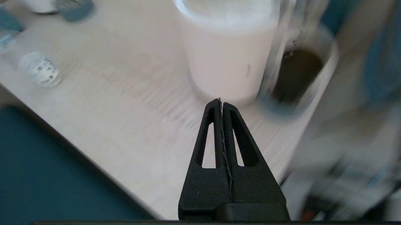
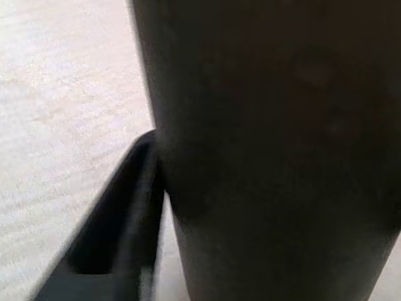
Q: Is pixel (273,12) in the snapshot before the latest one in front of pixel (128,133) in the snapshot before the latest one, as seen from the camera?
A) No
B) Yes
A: B) Yes
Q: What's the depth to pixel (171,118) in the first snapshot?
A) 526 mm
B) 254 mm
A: A) 526 mm
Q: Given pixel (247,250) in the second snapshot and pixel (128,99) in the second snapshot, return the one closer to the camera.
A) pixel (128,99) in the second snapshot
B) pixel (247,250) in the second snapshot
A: B) pixel (247,250) in the second snapshot
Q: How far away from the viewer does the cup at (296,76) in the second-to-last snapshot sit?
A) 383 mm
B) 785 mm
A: A) 383 mm
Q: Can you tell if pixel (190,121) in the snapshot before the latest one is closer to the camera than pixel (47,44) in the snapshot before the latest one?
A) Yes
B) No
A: A) Yes
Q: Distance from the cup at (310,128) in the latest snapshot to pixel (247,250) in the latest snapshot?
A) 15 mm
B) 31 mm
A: B) 31 mm
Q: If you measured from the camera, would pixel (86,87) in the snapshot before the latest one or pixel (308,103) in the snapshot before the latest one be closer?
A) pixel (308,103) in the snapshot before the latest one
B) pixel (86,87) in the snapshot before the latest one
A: A) pixel (308,103) in the snapshot before the latest one
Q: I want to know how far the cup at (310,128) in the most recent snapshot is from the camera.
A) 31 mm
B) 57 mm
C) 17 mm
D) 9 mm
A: B) 57 mm
